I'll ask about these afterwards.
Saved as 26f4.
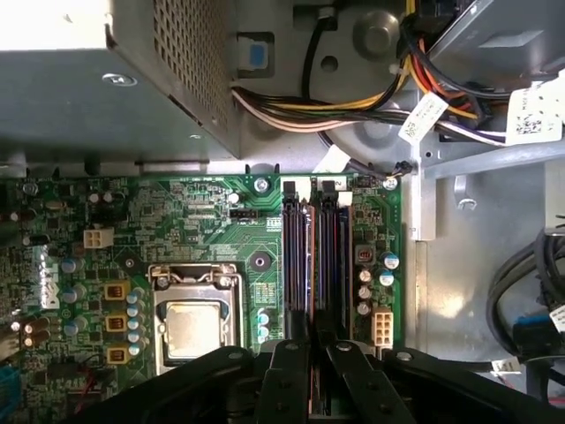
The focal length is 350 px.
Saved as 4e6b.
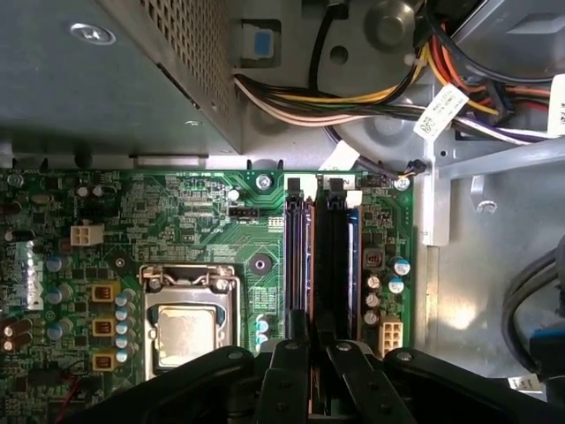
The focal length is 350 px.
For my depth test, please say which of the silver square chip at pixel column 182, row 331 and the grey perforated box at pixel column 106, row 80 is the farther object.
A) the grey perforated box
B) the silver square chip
B
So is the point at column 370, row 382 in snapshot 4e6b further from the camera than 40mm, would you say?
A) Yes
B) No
A
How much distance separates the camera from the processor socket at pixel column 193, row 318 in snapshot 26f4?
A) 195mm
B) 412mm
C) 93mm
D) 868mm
A
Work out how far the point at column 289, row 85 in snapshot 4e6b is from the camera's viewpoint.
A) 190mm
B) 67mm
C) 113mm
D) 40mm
A
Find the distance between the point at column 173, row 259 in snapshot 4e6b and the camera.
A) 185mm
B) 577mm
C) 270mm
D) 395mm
A
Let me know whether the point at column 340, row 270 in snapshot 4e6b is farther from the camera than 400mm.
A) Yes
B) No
B
